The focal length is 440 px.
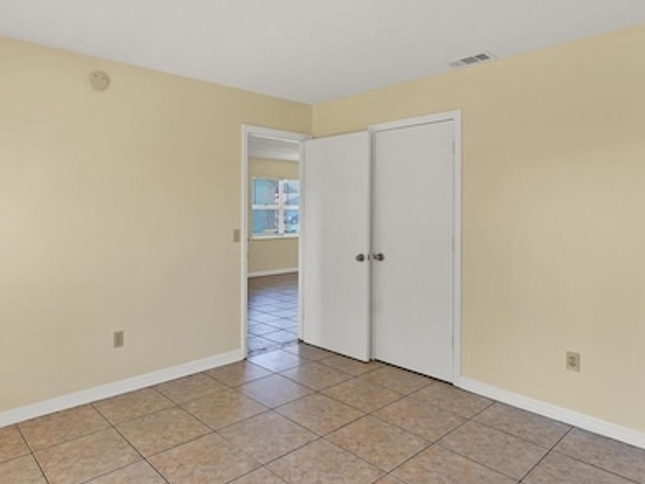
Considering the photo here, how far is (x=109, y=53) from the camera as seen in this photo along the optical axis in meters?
2.82

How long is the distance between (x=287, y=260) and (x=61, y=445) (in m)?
6.88

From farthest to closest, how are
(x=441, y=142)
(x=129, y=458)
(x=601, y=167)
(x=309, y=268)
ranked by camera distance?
(x=309, y=268) > (x=441, y=142) > (x=601, y=167) > (x=129, y=458)

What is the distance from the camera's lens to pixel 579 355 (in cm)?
308

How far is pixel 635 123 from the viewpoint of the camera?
2.79 m

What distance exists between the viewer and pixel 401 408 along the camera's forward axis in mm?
3226

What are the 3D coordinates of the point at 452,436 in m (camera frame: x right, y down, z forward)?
(0.75, 1.16, 2.89)

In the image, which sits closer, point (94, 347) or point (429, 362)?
point (94, 347)

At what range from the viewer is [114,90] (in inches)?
118

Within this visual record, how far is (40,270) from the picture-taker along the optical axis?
2707 mm

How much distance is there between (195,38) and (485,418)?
3.09m

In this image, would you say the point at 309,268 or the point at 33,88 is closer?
the point at 33,88

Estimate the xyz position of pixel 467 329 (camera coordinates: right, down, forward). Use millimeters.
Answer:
(1050, 636, 3542)

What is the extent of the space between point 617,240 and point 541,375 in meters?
1.00

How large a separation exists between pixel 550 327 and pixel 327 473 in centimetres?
176

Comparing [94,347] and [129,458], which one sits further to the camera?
[94,347]

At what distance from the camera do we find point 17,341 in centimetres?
264

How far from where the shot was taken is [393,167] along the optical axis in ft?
12.8

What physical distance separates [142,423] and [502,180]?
116 inches

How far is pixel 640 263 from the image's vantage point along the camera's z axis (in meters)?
2.85

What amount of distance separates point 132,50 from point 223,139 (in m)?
1.12

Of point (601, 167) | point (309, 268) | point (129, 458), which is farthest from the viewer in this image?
point (309, 268)

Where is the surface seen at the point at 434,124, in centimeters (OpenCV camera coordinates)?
(87, -95, 363)
